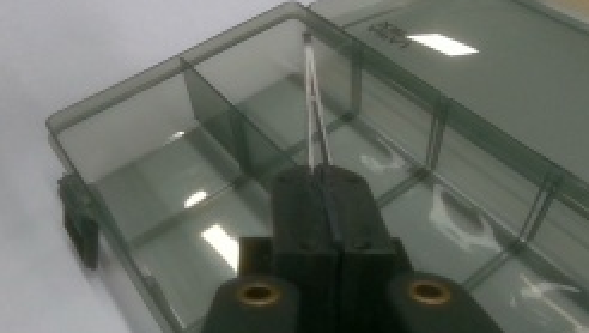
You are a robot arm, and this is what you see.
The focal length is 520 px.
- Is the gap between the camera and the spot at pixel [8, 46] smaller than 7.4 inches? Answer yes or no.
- no
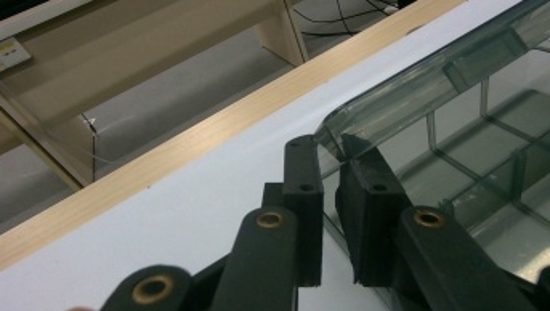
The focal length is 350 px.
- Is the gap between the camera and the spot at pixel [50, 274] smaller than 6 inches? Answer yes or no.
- no
